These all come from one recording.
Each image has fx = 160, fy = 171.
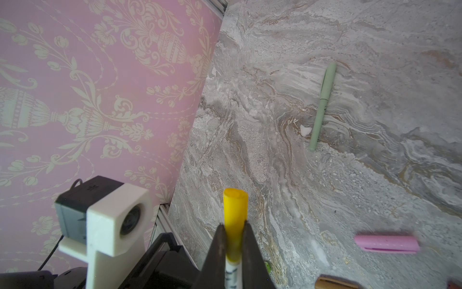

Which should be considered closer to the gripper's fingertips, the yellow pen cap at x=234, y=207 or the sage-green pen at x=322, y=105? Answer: yellow pen cap
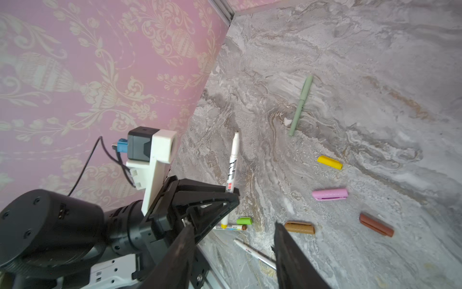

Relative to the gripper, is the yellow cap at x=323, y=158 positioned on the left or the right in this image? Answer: right
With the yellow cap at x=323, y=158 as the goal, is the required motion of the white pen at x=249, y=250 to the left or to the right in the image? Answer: right
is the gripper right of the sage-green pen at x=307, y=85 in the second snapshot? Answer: Nope.
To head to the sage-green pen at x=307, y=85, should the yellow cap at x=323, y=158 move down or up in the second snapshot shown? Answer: up
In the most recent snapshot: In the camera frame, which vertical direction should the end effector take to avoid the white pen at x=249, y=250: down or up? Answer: up
